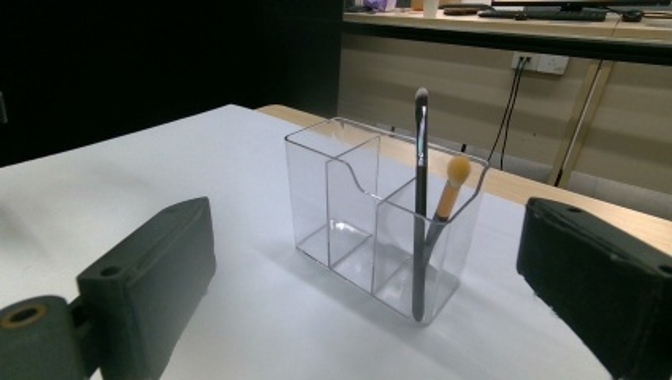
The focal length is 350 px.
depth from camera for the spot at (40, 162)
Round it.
0.44 meters
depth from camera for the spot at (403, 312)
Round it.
0.23 meters
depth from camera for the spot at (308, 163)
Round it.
0.23 meters
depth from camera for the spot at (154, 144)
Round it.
0.49 meters
